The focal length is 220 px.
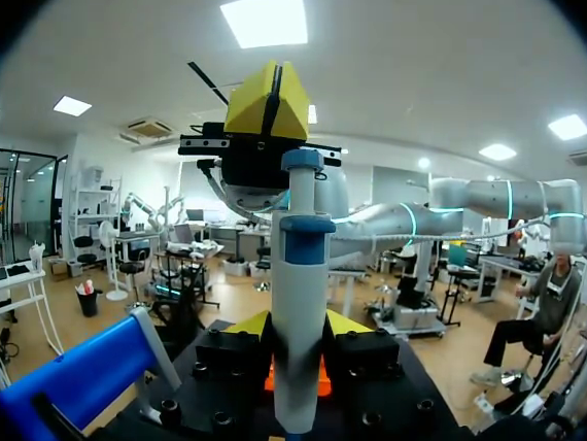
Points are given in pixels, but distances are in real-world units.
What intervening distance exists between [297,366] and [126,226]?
540.6cm

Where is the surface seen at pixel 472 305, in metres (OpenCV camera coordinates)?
(2.772, 1.279, 2.349)

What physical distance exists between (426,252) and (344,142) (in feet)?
8.217

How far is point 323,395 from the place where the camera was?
375mm

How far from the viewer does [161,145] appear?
150.39 inches

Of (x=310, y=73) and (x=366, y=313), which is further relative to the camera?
(x=366, y=313)

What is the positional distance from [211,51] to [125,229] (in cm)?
419.6

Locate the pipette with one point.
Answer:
[298,271]

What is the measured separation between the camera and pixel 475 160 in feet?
10.663

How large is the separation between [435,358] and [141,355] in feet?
7.053

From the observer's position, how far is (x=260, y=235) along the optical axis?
401.6 centimetres

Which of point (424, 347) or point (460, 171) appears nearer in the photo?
point (424, 347)

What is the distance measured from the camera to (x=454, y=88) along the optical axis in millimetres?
1516

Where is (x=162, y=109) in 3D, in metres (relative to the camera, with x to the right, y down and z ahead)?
(-1.942, -1.668, 2.515)

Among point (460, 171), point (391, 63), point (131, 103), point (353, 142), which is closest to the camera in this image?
point (391, 63)

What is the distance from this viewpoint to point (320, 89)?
7.269 ft

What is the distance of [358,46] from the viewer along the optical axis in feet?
4.527

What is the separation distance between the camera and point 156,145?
3833 millimetres
